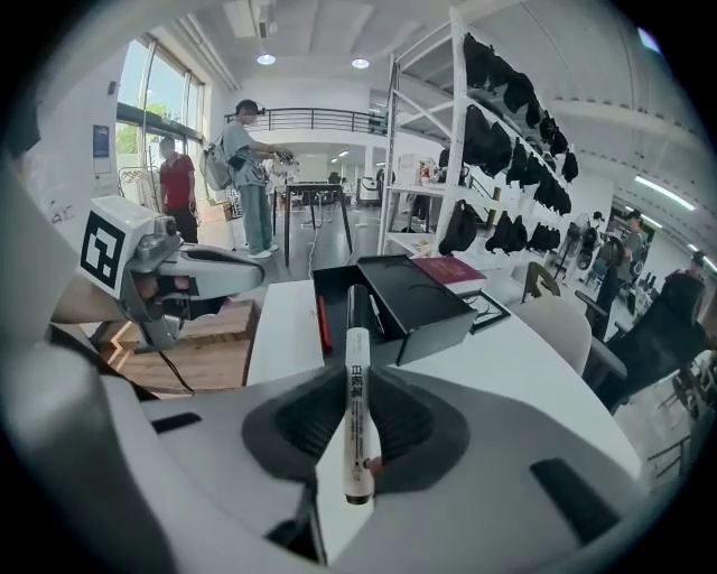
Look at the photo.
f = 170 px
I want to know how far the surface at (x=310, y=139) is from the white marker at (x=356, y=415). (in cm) Around 646.9cm.
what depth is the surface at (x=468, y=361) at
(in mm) About 248mm.
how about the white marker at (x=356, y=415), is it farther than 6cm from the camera Yes
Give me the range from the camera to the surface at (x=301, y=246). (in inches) About 77.8in from the camera.
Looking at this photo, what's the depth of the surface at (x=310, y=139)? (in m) Approximately 4.279m.
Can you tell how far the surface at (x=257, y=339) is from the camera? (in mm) Somewhere near 274mm.
